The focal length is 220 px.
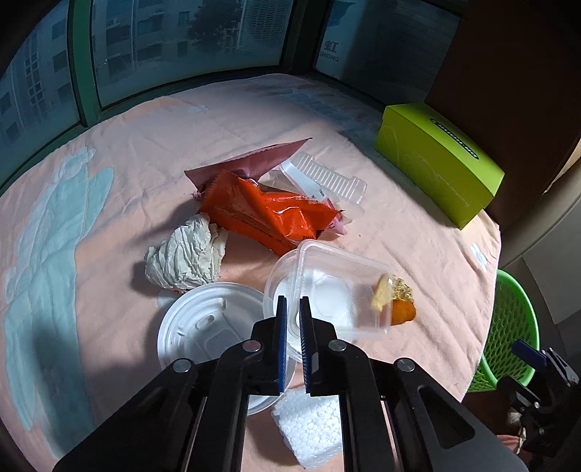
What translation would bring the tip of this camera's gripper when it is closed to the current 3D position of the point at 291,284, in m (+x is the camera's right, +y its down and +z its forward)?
(0.001, -0.013, 0.001)

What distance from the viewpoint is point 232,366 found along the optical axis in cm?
6.5

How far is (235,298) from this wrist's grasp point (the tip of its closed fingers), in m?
0.050

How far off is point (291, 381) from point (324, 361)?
8.9cm

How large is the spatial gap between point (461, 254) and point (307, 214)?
0.778 ft

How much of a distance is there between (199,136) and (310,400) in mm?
342

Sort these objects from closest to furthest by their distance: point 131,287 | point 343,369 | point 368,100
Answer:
point 343,369
point 131,287
point 368,100

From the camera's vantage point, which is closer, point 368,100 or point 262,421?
point 262,421

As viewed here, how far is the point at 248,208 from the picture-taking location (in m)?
0.134

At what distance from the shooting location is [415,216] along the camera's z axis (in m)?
0.261

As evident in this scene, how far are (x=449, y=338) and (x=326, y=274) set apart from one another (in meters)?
0.155

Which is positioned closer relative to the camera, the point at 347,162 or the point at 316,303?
the point at 316,303

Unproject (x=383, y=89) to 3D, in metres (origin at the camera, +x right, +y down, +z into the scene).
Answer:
(0.300, -0.507, 0.541)

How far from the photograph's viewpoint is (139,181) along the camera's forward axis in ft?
0.722

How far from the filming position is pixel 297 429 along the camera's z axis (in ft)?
0.333

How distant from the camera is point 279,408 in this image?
0.113 m

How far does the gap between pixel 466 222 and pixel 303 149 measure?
0.265m

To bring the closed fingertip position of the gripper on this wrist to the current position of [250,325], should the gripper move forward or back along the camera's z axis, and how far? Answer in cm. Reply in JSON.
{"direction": "forward", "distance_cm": 2.5}

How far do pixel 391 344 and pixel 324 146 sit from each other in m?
0.280

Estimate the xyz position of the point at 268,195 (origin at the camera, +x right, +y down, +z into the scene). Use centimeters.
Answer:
(-1.5, -3.5, 14.8)

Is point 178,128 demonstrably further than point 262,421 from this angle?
Yes

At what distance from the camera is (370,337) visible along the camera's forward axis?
0.163m

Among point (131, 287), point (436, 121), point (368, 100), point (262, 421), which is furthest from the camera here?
point (368, 100)

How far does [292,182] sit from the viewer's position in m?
0.163

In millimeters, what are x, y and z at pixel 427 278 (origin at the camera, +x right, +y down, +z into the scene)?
(150, 34, 210)

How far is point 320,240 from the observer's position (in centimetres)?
21.3

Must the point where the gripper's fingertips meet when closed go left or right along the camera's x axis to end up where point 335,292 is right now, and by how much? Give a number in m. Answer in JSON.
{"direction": "right", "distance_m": 0.035}
